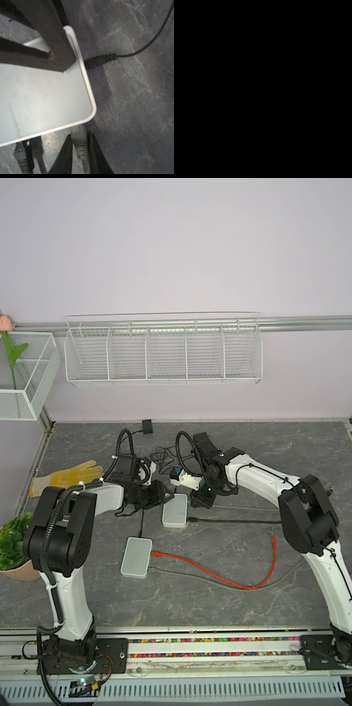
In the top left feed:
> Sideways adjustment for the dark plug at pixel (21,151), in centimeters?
left 5.4 centimeters
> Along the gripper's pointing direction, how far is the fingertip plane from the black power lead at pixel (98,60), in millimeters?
24 millimeters
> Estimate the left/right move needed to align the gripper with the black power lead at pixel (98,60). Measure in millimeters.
right 17 millimeters
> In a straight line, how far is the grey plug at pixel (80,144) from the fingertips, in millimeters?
8 millimeters
